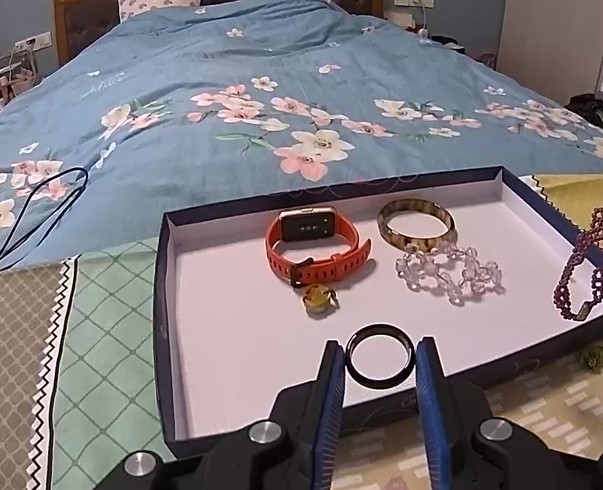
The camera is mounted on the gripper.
Q1. How far off is point (341, 371) from whoever took this picture? In centimetres, please.
A1. I'd estimate 11.1 cm.

Q2. How far off is point (261, 474) from whoever took this picture? In centimetres, please.
A2. I'd estimate 7.3 cm.

Q3. How far off is point (238, 173) from whoever took this picture? In centimetres, please.
A3. I'd estimate 52.0 cm.

Q4. How far off is point (285, 137) from whoever took this picture? In centimetres, please.
A4. I'd estimate 60.1 cm.

Q5. How far off is point (559, 415) from whoever took this picture? In centimetres, please.
A5. I'd estimate 18.2 cm.

